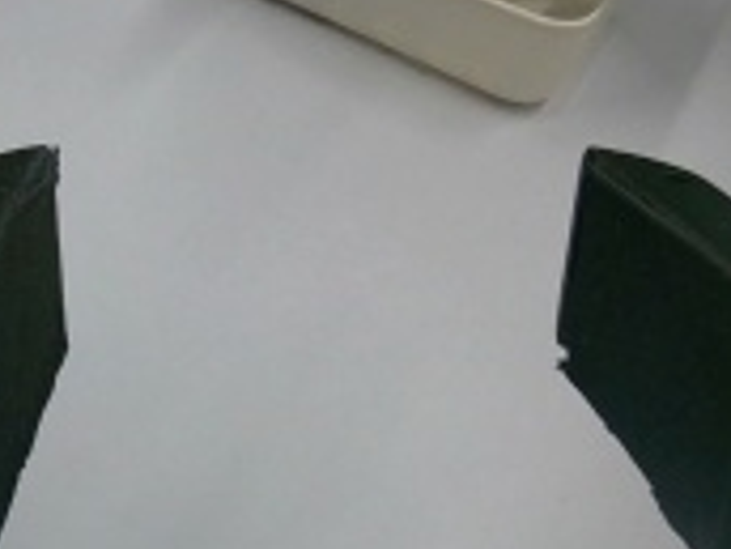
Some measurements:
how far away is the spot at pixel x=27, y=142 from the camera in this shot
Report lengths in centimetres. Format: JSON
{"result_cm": 35.0}

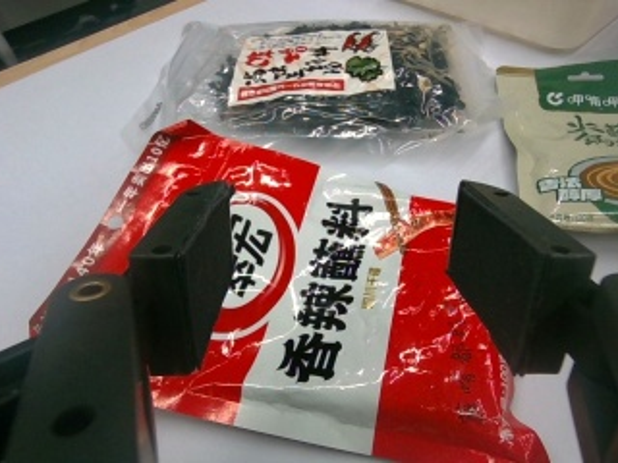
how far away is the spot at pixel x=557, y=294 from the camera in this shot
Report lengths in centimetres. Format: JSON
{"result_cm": 7.7}

